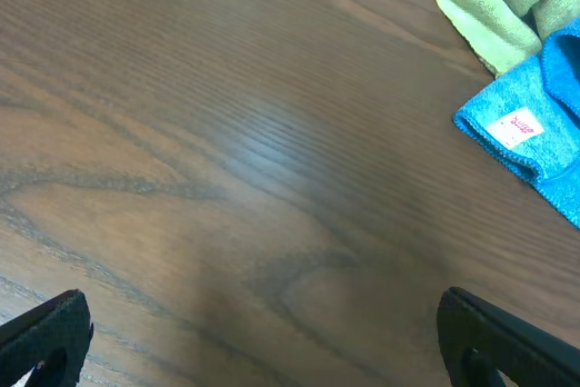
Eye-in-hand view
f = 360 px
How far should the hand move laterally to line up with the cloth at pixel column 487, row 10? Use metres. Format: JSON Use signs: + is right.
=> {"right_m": 0.179}
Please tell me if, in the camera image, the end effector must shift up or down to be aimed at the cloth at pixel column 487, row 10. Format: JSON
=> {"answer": "up"}
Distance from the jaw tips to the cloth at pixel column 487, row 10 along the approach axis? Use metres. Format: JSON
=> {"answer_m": 0.242}
